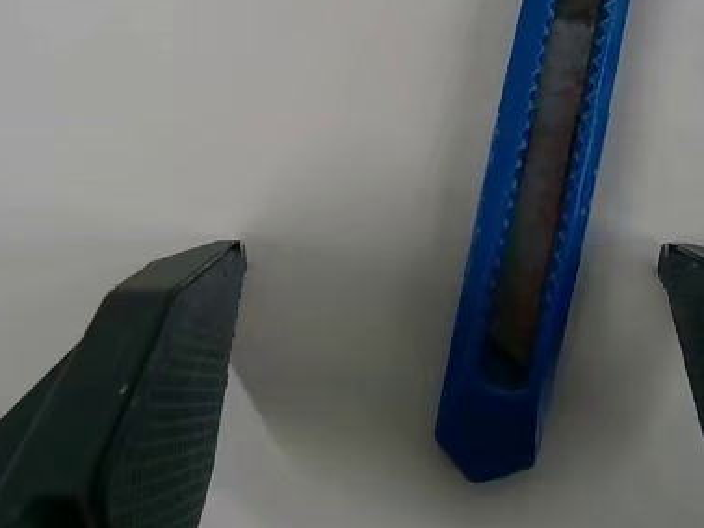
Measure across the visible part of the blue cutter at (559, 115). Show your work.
Physical size ≈ 1.5 cm
Edge pixels: (499, 103), (607, 126)
Size in the image = sqrt((607 - 499)^2 + (126 - 103)^2) = 110 px
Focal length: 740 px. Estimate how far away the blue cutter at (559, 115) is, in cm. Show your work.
Depth = focal length * physical size / size in the image = 740 * 1.5 / 110 = 10.1 cm
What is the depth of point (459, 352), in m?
0.096
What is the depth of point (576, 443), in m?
0.100
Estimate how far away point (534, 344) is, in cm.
9.5
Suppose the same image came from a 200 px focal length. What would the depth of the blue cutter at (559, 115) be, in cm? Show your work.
Depth = focal length * physical size / size in the image = 200 * 1.5 / 110 = 2.7 cm
